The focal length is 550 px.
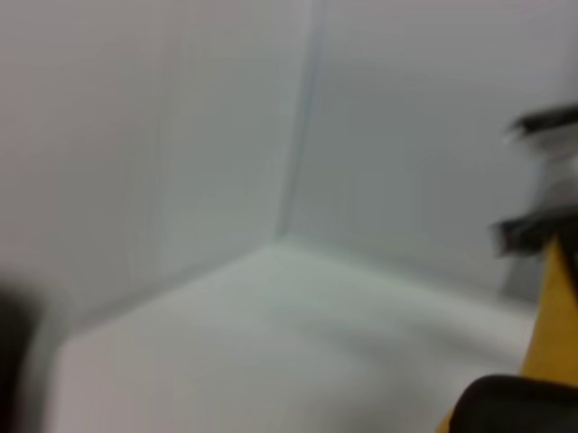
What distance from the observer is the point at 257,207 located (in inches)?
32.59

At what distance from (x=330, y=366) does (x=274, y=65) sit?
1.350 feet

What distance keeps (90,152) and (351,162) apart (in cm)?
47.6

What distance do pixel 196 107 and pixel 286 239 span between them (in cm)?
37.7

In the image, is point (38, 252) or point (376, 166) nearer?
point (38, 252)

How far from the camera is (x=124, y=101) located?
0.518 meters

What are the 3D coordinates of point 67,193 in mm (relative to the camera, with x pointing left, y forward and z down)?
(191, 492, -23)

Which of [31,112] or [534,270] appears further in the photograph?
[534,270]

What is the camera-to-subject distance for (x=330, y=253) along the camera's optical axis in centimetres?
91.0

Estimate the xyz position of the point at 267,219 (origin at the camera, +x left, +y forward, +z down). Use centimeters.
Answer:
(2.4, 87.4, 0.1)

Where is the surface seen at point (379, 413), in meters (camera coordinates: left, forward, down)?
(-0.087, 0.497, 0.175)

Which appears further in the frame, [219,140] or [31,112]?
[219,140]

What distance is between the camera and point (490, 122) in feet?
2.610

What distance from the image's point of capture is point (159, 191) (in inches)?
23.77

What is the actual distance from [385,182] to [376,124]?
9.2 centimetres

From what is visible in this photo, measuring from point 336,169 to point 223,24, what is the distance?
1.113ft

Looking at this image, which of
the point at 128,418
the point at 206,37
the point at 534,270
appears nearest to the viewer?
the point at 128,418

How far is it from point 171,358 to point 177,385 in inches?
1.77

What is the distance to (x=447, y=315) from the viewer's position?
75.1 centimetres

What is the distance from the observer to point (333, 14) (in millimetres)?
847

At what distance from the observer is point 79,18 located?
0.449 meters

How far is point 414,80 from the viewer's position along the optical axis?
82.4 cm

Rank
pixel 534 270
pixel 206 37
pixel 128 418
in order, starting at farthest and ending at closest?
pixel 534 270 > pixel 206 37 > pixel 128 418
